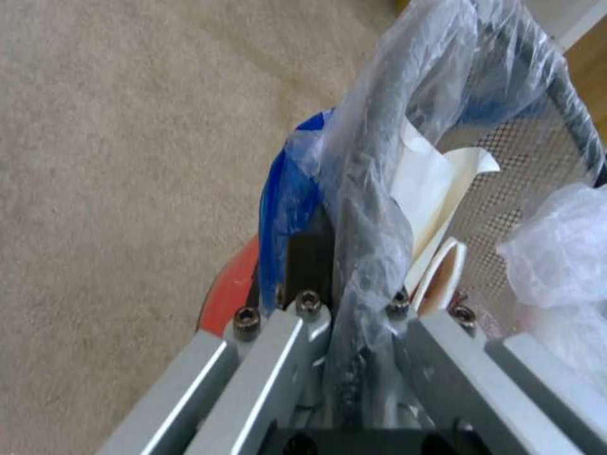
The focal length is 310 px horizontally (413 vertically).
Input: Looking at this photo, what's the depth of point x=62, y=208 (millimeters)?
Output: 415
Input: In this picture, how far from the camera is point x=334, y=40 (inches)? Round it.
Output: 34
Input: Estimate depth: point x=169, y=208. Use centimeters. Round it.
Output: 48
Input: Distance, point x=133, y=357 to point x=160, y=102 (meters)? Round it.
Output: 0.33
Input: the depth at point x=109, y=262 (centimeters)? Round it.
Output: 42
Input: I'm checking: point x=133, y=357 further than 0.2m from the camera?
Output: yes
